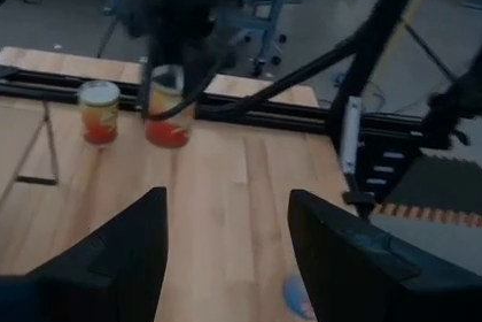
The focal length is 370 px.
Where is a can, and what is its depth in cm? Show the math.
Position in the image: (99, 93)
Edges: (98, 81), (98, 144)
Apparent span = 144 − 81 = 63 px
Real span ≈ 11.6 cm
Depth = focal length × real span ÷ apparent span = 370 × 11.6 ÷ 63 = 68.1 cm
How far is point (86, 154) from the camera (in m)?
0.68
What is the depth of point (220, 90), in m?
0.88
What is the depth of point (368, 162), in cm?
85.9
